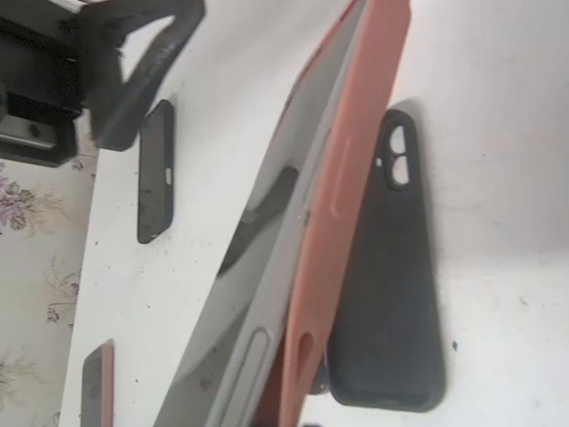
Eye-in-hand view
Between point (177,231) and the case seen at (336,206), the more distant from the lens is point (177,231).
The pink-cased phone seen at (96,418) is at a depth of 56.3cm.
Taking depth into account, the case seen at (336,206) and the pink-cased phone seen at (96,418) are 55.7cm apart.
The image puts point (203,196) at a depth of 47.1cm.
